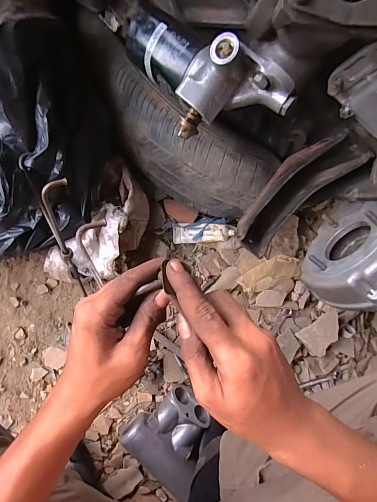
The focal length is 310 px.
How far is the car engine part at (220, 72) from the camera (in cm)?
39.6
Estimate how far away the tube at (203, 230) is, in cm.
66.7
